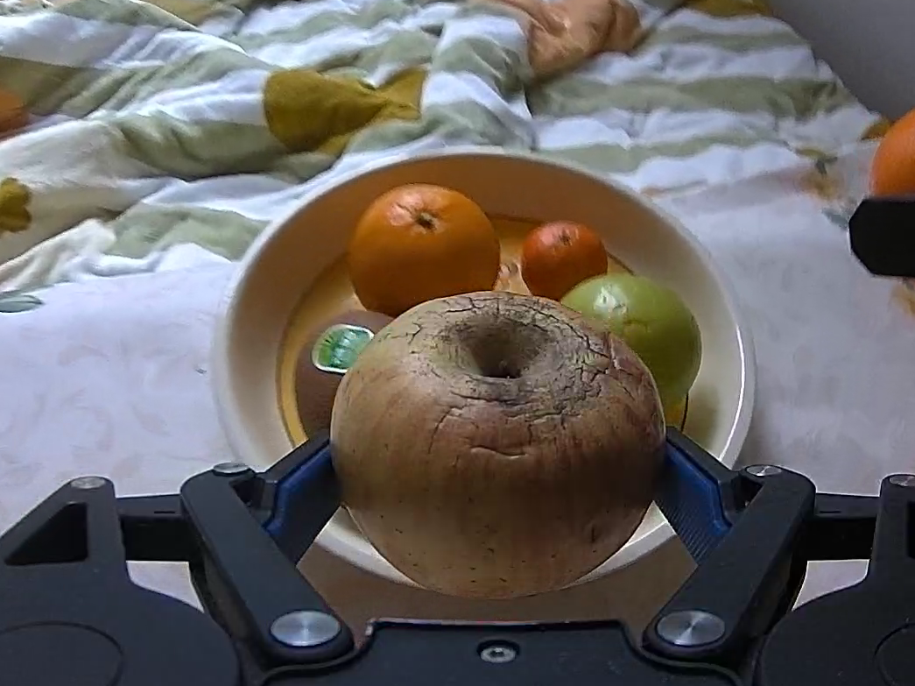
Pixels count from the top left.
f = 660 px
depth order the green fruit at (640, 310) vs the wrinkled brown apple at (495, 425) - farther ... the green fruit
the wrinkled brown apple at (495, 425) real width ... 6.2 centimeters
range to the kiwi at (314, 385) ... 19.9 centimeters
